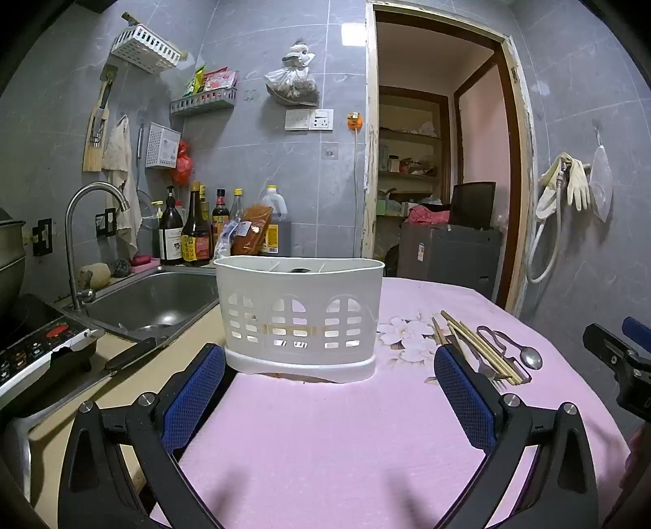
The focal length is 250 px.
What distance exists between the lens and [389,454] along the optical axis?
0.161 m

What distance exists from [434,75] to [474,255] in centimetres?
178.1

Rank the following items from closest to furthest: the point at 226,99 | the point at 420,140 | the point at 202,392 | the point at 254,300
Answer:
1. the point at 202,392
2. the point at 254,300
3. the point at 226,99
4. the point at 420,140

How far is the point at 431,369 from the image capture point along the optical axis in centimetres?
27.5

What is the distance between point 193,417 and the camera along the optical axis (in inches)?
2.89

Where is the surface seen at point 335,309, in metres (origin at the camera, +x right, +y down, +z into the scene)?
(0.008, 0.034, 0.243)

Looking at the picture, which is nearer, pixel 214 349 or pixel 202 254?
pixel 214 349

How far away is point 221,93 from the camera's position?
65.3 cm

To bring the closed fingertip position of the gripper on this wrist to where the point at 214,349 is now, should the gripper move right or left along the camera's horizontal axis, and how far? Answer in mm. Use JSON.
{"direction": "left", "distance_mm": 50}

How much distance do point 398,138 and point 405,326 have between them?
2.097m

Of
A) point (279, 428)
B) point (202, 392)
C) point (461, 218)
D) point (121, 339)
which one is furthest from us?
point (461, 218)

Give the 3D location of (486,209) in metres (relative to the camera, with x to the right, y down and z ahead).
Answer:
(0.935, -0.384, 1.214)

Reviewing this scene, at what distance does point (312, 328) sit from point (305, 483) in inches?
5.87

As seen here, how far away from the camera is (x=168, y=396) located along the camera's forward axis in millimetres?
66

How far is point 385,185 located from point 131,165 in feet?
6.326

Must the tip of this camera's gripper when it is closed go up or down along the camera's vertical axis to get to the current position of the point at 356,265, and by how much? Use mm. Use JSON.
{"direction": "up", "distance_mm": 46}

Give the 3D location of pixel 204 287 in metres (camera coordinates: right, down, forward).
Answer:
(-0.350, 0.036, 0.658)

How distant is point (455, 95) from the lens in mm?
1551

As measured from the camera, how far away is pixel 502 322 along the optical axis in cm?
39.6

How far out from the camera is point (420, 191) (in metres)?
2.032

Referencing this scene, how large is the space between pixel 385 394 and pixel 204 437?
185 millimetres

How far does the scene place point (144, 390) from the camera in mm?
195

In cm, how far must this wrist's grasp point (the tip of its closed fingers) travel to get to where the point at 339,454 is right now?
11.5

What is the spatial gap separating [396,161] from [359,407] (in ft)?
7.115

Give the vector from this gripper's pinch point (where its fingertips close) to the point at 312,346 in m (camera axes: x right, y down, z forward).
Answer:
(-0.014, 0.040, 0.123)

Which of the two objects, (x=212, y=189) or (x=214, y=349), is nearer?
(x=214, y=349)
